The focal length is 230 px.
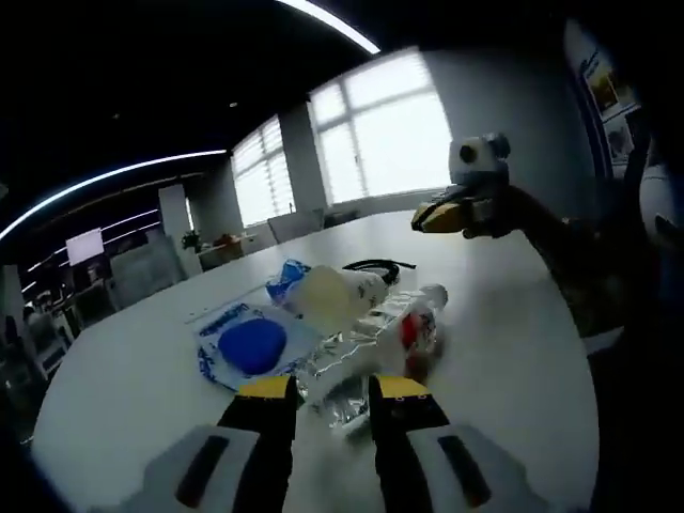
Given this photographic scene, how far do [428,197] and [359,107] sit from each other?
1447 millimetres

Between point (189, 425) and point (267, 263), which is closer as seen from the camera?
point (189, 425)

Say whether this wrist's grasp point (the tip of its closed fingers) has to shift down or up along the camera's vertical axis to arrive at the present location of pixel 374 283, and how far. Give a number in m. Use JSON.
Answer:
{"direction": "up", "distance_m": 0.036}

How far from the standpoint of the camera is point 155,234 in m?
4.47

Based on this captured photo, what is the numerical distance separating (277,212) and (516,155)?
3717 millimetres

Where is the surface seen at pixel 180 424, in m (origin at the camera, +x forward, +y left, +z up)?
(0.133, 0.146, -0.142)

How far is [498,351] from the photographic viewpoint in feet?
0.53

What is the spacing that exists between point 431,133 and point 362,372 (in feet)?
8.28

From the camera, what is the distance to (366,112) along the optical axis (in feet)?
7.46

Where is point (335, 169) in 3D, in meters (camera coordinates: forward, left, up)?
(2.866, 0.050, 1.383)

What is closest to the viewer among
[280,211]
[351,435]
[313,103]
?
[351,435]

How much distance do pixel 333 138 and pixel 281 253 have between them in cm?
249.3

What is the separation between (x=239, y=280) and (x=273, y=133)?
3.78m

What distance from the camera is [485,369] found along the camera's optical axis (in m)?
0.15

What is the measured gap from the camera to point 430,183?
2.15 metres

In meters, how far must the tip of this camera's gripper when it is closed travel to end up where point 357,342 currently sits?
0.02

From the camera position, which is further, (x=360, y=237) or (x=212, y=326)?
(x=360, y=237)

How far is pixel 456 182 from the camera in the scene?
25.7 centimetres

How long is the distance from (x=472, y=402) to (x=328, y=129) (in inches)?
129.70

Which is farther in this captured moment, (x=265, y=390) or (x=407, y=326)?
(x=407, y=326)

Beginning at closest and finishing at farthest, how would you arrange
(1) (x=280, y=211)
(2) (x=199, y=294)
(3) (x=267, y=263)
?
(2) (x=199, y=294) < (3) (x=267, y=263) < (1) (x=280, y=211)

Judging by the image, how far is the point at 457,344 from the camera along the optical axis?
7.50 inches

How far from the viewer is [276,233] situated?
65.62 inches

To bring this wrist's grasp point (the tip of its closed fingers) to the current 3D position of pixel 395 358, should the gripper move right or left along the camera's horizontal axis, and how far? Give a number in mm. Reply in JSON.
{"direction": "right", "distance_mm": 39}

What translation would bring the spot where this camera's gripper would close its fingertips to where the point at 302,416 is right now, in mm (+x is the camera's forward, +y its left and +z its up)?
(25, 25, -63)

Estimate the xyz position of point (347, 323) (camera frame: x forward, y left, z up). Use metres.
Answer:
(0.209, -0.009, -0.049)

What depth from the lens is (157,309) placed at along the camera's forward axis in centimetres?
50.0
